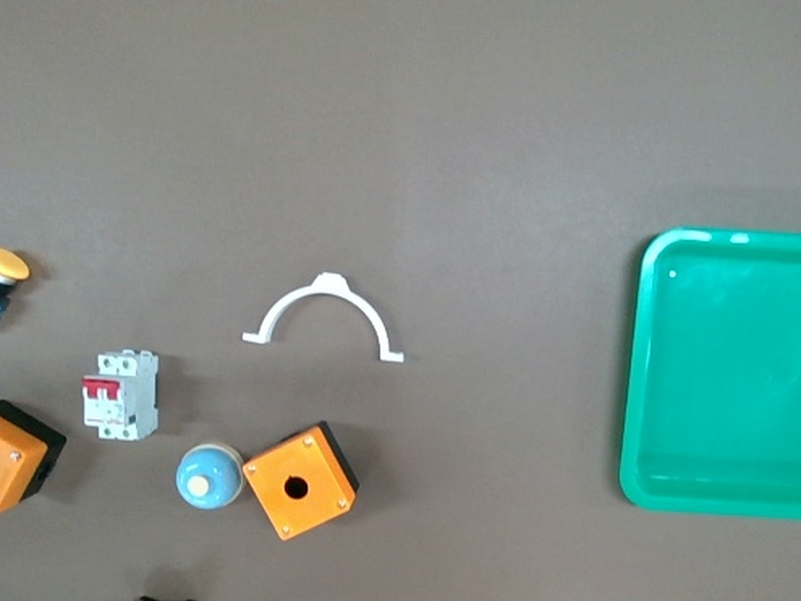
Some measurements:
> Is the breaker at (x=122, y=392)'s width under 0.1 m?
Yes
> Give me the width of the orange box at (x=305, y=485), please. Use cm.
Approx. 8.3 cm
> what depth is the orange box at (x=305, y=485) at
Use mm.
Approx. 567 mm
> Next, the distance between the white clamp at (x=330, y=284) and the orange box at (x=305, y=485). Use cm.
Approx. 18.6 cm
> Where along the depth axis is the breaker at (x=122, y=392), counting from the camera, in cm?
Approx. 55.1 cm
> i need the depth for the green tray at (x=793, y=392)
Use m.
Approx. 0.599 m
